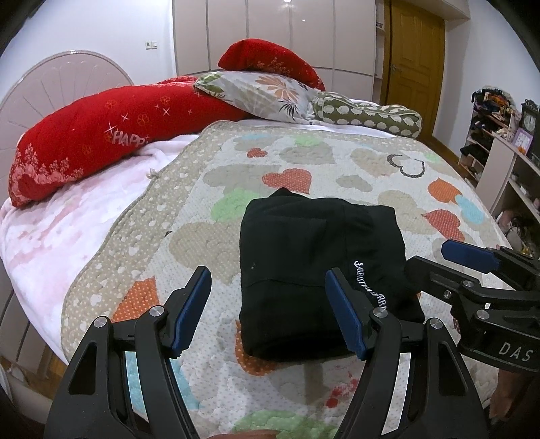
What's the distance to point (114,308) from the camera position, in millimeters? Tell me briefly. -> The z-distance from the camera to point (114,308) is 170 mm.
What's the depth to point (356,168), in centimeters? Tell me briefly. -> In this image, the depth of point (356,168) is roughly 40.7 cm.
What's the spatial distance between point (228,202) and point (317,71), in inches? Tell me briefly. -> The real-world distance between point (228,202) and point (317,71) is approximately 79.7 in.
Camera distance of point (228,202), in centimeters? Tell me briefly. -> Point (228,202) has a depth from the camera of 32.7 cm.
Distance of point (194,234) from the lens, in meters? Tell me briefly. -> Point (194,234) has a depth from the camera of 0.275 m.
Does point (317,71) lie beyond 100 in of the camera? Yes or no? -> no
